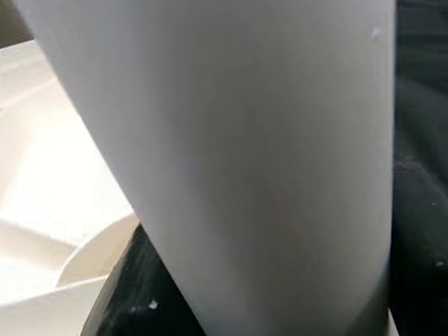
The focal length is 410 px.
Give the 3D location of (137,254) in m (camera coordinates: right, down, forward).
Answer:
(-0.014, 0.014, 0.067)

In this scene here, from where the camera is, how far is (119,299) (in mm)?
60

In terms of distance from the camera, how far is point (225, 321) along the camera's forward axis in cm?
6.1

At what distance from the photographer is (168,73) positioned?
0.169 feet

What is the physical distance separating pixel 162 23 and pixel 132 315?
39 millimetres

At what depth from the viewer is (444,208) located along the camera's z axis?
0.197ft

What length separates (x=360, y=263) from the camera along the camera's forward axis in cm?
5.5

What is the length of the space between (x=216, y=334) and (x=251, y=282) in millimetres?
16

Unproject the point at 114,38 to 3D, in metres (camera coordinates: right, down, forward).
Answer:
(-0.013, -0.016, 0.051)

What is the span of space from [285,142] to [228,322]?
28mm

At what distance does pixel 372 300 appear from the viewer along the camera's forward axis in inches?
2.36

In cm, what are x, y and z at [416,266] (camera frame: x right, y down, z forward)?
(2.7, 1.4, 5.6)

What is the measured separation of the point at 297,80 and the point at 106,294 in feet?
0.14

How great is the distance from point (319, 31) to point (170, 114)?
0.072 ft

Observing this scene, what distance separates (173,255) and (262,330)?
0.02 metres

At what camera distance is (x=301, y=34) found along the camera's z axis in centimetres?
4.9

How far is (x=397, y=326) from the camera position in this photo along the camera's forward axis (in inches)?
2.48

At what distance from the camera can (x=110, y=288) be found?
6.3 centimetres
